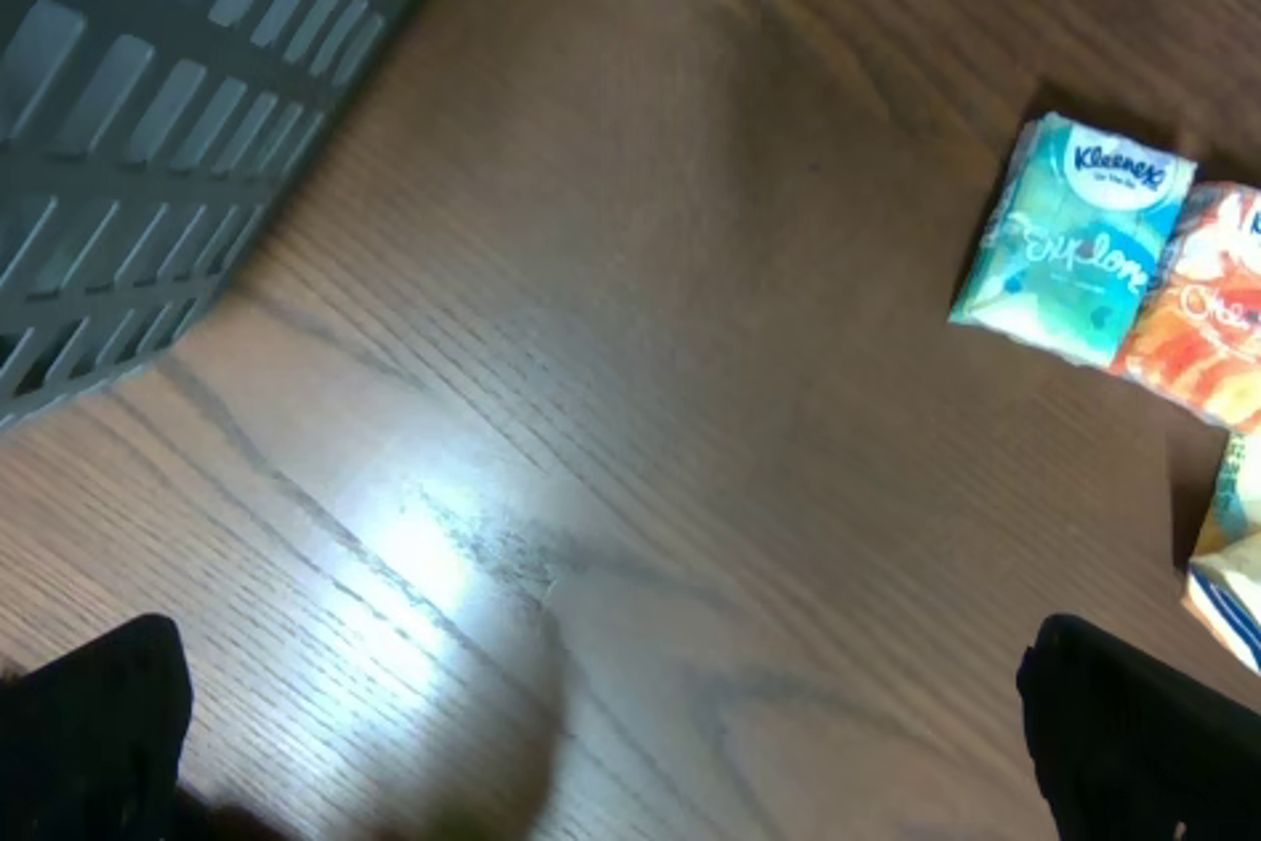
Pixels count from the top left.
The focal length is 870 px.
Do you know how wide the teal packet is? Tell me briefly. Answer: About 5.4 cm.
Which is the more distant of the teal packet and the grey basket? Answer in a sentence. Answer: The teal packet is the more distant one.
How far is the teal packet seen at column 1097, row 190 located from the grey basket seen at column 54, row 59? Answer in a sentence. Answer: The distance is about 29.1 cm.
